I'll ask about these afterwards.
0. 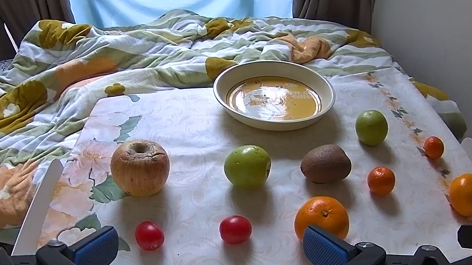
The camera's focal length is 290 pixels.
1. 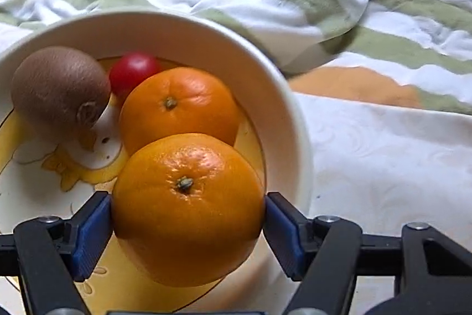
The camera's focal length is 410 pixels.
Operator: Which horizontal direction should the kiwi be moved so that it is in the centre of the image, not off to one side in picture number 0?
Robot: left
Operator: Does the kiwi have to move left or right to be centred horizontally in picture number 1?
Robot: right
